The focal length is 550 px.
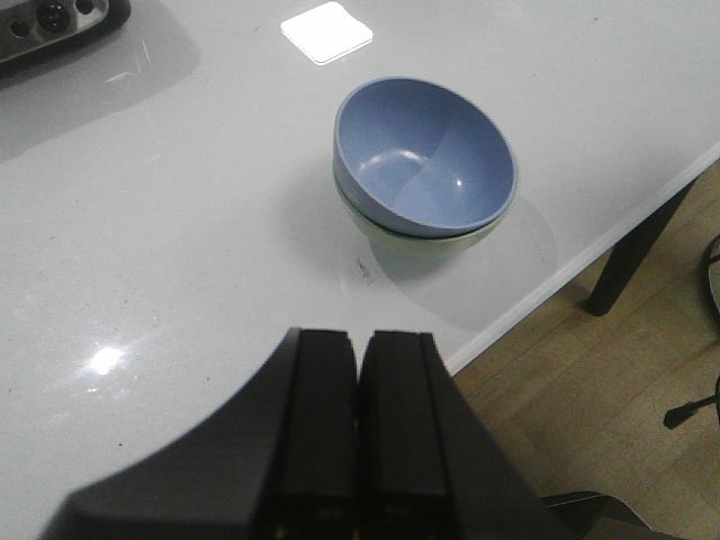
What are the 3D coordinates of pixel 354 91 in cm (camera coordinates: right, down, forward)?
(-0.4, -10.8, 38.8)

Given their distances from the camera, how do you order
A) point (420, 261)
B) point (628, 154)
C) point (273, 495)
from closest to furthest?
point (273, 495)
point (420, 261)
point (628, 154)

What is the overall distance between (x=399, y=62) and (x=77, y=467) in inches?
17.24

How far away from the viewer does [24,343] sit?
37.8 cm

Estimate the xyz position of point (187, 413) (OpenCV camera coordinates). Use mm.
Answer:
(-110, 107, 352)

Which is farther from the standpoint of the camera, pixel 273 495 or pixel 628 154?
pixel 628 154

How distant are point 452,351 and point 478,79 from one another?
0.289 meters

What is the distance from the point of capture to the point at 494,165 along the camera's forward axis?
42.2cm

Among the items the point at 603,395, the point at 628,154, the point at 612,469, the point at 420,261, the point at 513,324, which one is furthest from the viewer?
the point at 603,395

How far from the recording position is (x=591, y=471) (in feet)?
3.577

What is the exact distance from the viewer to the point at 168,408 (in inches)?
13.92

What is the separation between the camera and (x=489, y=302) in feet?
1.311

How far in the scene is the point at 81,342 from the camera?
0.379 metres

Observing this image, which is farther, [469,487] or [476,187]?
[476,187]

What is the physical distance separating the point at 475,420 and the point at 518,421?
1.151 m

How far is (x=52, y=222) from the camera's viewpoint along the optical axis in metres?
0.434

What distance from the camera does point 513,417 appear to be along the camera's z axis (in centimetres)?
114.7

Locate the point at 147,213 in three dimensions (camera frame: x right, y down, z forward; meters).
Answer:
(-0.169, -0.025, 0.441)

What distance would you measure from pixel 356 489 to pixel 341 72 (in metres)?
0.513

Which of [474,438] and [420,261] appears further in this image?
[420,261]

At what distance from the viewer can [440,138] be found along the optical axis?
1.457 ft

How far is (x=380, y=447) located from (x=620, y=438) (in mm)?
1227

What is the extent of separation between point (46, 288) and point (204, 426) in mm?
383
